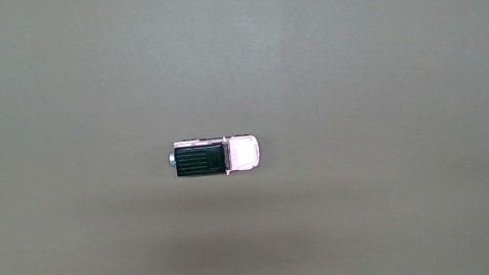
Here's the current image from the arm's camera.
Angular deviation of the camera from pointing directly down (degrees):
6
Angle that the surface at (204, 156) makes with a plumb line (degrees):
85
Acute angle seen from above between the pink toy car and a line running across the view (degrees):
3
